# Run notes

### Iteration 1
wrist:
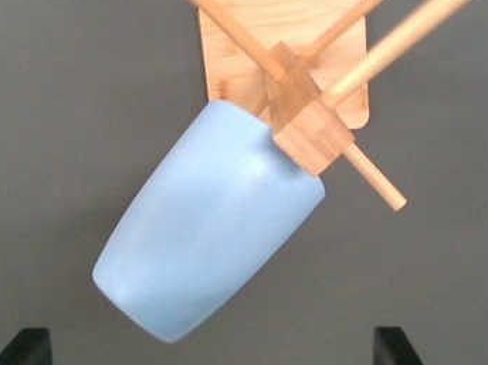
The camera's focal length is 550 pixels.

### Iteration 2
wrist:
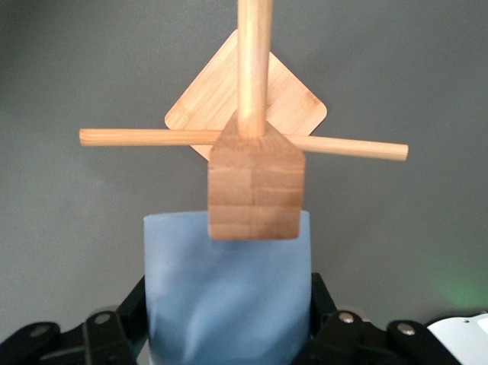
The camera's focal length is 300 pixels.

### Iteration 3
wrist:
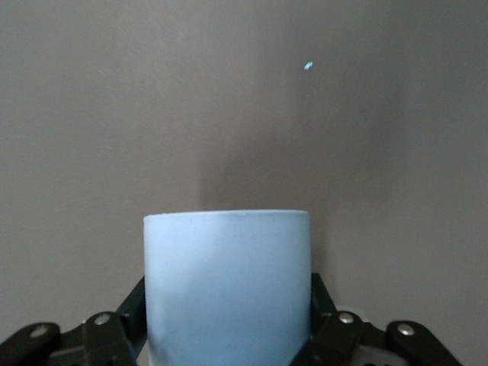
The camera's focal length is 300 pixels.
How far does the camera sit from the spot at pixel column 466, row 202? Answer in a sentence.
The depth of the spot at pixel column 466, row 202 is 23 centimeters.
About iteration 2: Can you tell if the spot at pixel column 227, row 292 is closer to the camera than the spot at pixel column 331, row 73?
Yes.
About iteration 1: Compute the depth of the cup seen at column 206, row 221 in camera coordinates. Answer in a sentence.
From the lens, the cup seen at column 206, row 221 is about 25 centimeters away.
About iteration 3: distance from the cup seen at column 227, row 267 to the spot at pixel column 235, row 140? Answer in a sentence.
Going straight from the cup seen at column 227, row 267 to the spot at pixel column 235, row 140 covers 14 centimeters.
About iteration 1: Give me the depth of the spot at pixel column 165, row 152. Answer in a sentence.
The image puts the spot at pixel column 165, row 152 at a depth of 59 centimeters.
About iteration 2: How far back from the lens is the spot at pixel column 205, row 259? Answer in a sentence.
The distance between the lens and the spot at pixel column 205, row 259 is 11 centimeters.
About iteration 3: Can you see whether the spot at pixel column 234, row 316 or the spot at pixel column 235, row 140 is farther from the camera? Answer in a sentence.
Looking at the spot at pixel column 234, row 316 and the spot at pixel column 235, row 140, the one further back is the spot at pixel column 235, row 140.
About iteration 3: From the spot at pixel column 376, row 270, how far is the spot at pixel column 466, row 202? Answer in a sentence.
The actual distance between the spot at pixel column 376, row 270 and the spot at pixel column 466, row 202 is close to 9 centimeters.
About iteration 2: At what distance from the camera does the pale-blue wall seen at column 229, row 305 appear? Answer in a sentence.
The pale-blue wall seen at column 229, row 305 lies at roughly 11 centimeters from the camera.
